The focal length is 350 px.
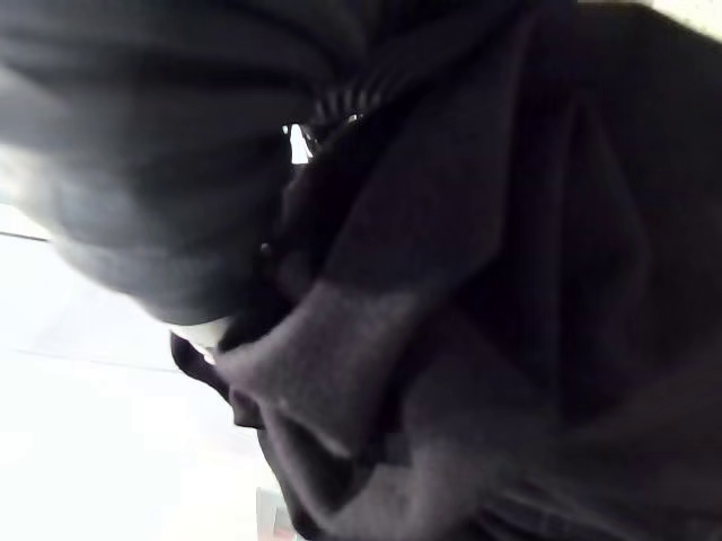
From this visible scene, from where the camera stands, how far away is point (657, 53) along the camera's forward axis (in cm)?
7.4

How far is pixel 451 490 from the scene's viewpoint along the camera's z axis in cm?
6.6

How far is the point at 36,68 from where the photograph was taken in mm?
42

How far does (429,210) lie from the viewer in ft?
0.213

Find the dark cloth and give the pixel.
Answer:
(508, 283)

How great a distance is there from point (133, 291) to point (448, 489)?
0.074 metres

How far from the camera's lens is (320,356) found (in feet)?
0.225

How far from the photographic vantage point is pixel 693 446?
0.068 metres

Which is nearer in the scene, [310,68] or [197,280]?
[310,68]

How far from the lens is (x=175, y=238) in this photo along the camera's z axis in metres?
0.064

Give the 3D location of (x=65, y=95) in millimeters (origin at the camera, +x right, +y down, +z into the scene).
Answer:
(-35, -24, 45)

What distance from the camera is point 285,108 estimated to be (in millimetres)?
56

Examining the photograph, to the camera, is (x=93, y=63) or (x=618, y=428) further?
(x=618, y=428)

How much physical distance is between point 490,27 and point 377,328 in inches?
2.23

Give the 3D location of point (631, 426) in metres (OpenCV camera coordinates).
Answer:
(0.054, 0.026, 0.067)

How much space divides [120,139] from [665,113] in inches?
4.09

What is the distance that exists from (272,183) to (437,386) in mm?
49
